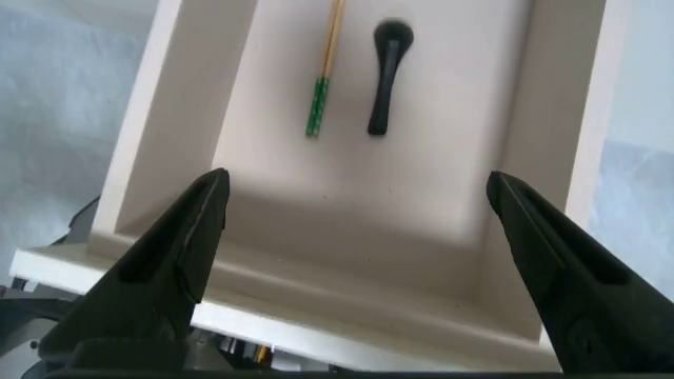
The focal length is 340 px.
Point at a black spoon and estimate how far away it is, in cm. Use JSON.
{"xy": [384, 78], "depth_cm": 41.8}
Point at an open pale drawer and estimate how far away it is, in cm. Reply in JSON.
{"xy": [442, 180], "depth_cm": 41.5}
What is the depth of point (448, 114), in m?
0.43
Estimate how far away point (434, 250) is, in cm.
40.0
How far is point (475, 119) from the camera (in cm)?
41.9
